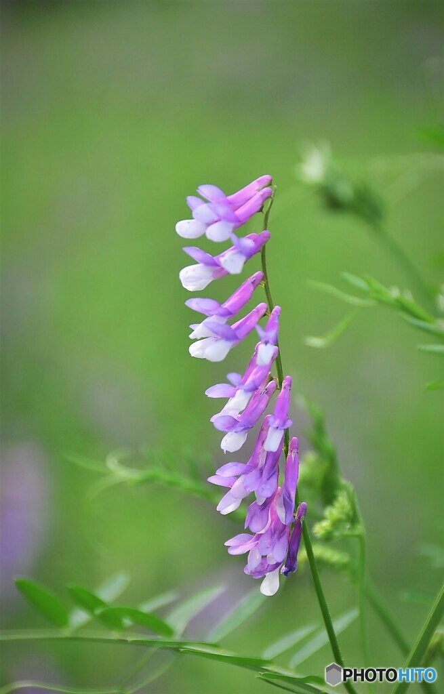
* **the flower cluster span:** 6 centimeters
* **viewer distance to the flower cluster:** 16 centimeters
